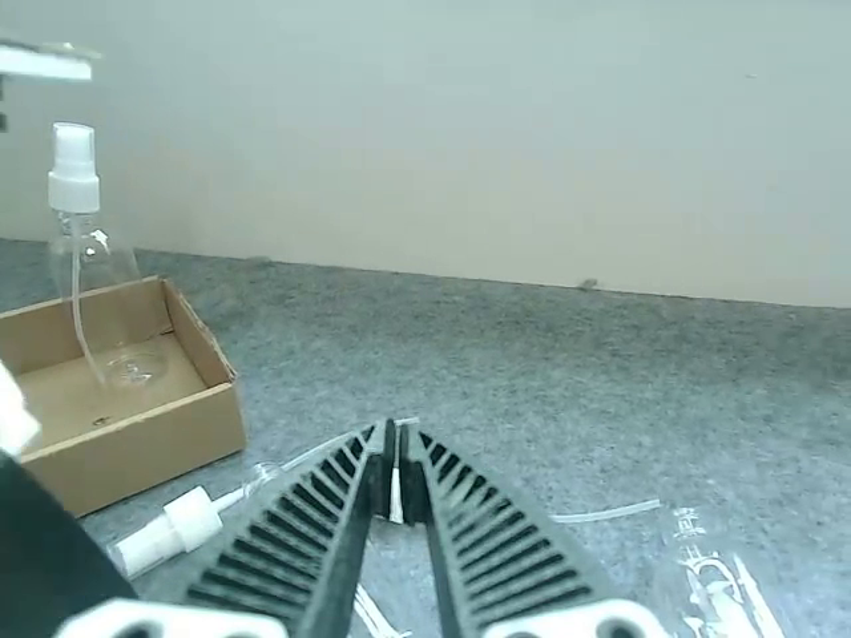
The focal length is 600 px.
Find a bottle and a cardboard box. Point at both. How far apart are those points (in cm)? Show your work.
Bottle: at (89, 258), depth ≈ 31.8 cm
Cardboard box: at (111, 444), depth ≈ 25.9 cm
Gap in the image plane ≈ 9.7 cm
Depth gap = 31.8 − 25.9 = 5.9 cm
Straight-line distance = √(gap in the image plane² + depth gap²) = √(9.7² + 5.9²) = 11.4 cm
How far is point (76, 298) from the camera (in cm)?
32.4
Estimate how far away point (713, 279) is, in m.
0.437
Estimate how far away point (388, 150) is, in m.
0.445
